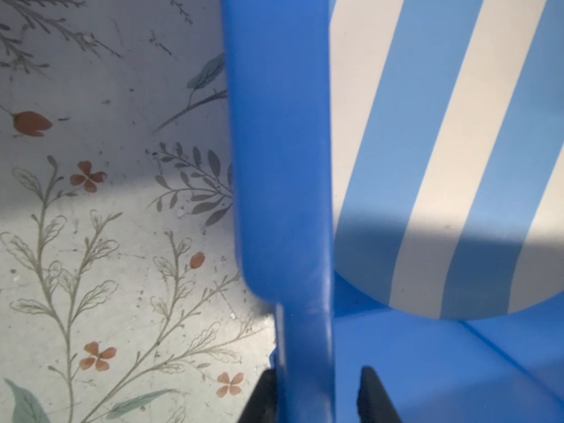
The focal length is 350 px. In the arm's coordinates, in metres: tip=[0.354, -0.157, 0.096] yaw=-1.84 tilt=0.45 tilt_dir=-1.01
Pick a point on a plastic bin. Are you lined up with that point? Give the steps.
Plastic bin: at (525, 396)
Spot straight below the gripper: (313, 390)
Gap right in the picture ≈ 0.089 m
Gap up in the picture ≈ -0.028 m
Picture right, in the arm's axes = (cos(yaw), sin(yaw)) = (cos(-1.84), sin(-1.84)) = (-0.266, -0.964)
Picture up, in the arm's axes = (-sin(yaw), cos(yaw)) = (0.964, -0.266)
Move = gap right × picture right + gap up × picture up = 0.089 × (-0.266, -0.964) + (-0.028) × (0.964, -0.266) = (-0.051, -0.078) m
Target = tip + move = (0.354, -0.157) + (-0.051, -0.078) = (0.303, -0.235) m
Length of the move = √((-0.051)² + (-0.078)²) = 0.093 m
Lined up (within 0.02 m)? 0.093 ≥ 0.02, so no
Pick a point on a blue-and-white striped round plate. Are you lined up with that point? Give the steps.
Blue-and-white striped round plate: at (511, 3)
Spot straight below the gripper: (313, 390)
Gap right in the picture ≈ 0.108 m
Gap up in the picture ≈ 0.120 m
Picture right, in the arm's axes = (cos(yaw), sin(yaw)) = (cos(-1.84), sin(-1.84)) = (-0.266, -0.964)
Picture up, in the arm's axes = (-sin(yaw), cos(yaw)) = (0.964, -0.266)
Move = gap right × picture right + gap up × picture up = 0.108 × (-0.266, -0.964) + 0.120 × (0.964, -0.266) = (0.087, -0.136) m
Target = tip + move = (0.354, -0.157) + (0.087, -0.136) = (0.441, -0.293) m
Length of the move = √(0.087² + (-0.136)²) = 0.161 m
Lined up (within 0.02 m)? 0.161 ≥ 0.02, so no
